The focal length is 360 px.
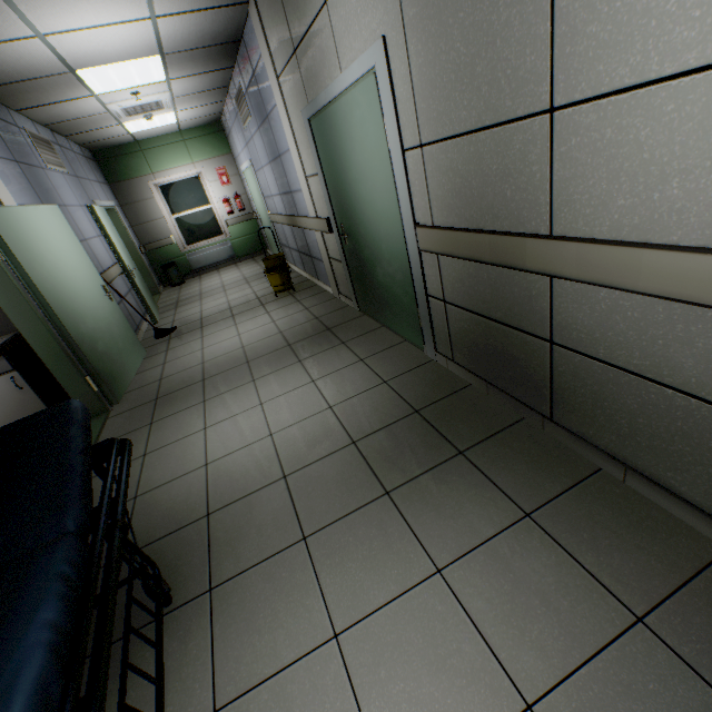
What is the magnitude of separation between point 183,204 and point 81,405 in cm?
928

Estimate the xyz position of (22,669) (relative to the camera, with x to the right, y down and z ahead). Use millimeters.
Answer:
(-758, 713, 810)

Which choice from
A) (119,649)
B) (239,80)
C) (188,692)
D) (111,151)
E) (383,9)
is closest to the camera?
(188,692)

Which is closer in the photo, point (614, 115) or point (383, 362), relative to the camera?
point (614, 115)

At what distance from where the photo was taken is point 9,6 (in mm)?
2752

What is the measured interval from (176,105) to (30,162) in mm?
2976

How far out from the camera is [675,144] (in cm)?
105

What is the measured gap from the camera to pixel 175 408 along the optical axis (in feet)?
11.4

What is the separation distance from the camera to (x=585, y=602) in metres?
1.34

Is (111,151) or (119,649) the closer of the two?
(119,649)

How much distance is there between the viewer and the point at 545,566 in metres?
1.47

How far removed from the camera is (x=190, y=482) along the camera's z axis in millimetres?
2486

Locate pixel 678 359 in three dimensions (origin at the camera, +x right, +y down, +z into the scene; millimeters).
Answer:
(1159, 14, 1281)

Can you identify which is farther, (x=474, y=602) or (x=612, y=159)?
(x=474, y=602)

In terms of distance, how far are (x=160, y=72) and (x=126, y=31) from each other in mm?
1426

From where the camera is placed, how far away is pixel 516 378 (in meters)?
2.17

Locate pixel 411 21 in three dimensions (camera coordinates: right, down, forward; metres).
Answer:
(0.28, -1.70, 1.81)

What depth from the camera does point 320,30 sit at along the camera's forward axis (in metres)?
2.66

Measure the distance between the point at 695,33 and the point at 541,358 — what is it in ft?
4.29

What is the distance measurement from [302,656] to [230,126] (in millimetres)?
9249

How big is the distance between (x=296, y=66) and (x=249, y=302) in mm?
3599

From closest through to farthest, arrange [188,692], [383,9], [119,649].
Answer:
[188,692] < [119,649] < [383,9]

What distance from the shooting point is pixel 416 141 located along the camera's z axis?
215 cm
